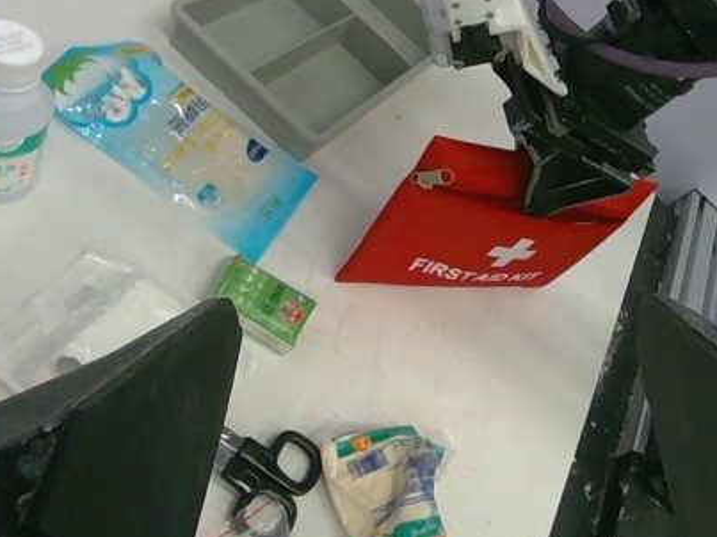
Operator: If I poke the left side of the red first-aid pouch, as seen in the image, does it move closer to the blue packet at pixel <120, 96>?
Options: yes | no
Robot: no
Operator: To move the view from the red first-aid pouch over to the white bottle at pixel <0, 105>, should the camera pan right or left?
Options: left | right
Robot: left
Operator: If the blue packet at pixel <120, 96> should be pushed away from the printed plastic packet at pixel <381, 472>, do the fingers go on its left or right side in the camera image?
Options: left | right
Robot: right
Operator: Which arrow key, right or left, moves a cursor on this image from the white bottle at pixel <0, 105> toward the printed plastic packet at pixel <381, 472>?
Options: right | left
Robot: right
